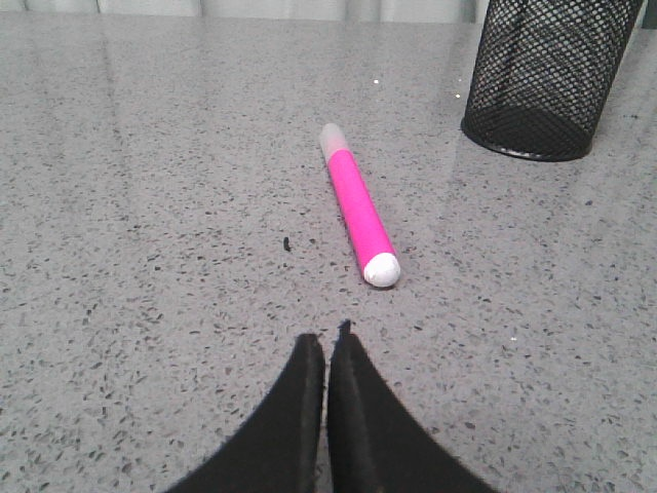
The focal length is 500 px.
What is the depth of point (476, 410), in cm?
15.9
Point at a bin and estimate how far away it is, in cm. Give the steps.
Pixel: (543, 78)
Edges: (476, 54), (611, 86)
Apparent size = sqrt((611 - 476)^2 + (86 - 54)^2) = 139 px
Real size ≈ 7.8 cm
Distance from the camera = focal length * real size / apparent size = 500 * 7.8 / 139 = 28.1 cm
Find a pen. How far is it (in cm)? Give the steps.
Pixel: (358, 205)
Edges: (341, 211), (371, 201)
Apparent size = sqrt((371 - 341)^2 + (211 - 201)^2) = 32 px
Real size ≈ 1.5 cm
Distance from the camera = focal length * real size / apparent size = 500 * 1.5 / 32 = 23.4 cm
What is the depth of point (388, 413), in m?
0.080
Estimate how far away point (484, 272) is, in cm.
21.5
